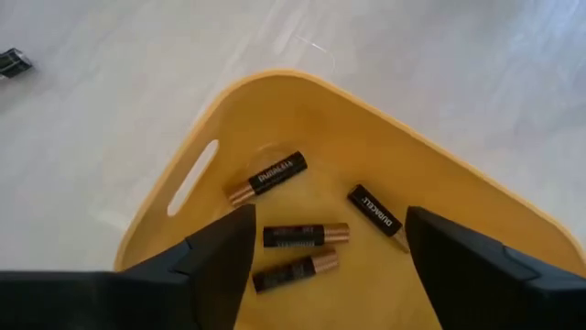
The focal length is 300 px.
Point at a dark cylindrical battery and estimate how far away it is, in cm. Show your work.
Pixel: (306, 235)
Endpoints: (263, 237), (349, 233)
Apparent size = sqrt((349 - 263)^2 + (237 - 233)^2) = 86 px
True size: about 4.4 cm
Depth = focal length * true size / apparent size = 300 * 4.4 / 86 = 15.3 cm
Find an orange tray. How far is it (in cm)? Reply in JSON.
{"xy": [281, 113], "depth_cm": 12.8}
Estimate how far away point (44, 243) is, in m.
0.143
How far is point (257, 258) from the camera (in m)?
0.150
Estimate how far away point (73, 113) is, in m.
0.154
